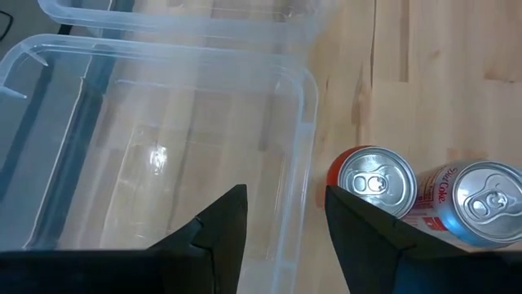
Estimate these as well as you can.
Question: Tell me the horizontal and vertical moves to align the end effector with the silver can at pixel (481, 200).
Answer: Right 0.138 meters, down 0.037 meters

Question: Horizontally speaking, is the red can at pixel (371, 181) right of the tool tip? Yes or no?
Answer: Yes

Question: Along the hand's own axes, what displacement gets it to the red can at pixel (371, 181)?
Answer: Right 0.066 meters, down 0.029 meters, forward 0.071 meters

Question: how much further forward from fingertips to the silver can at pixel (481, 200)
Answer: Roughly 0.059 meters

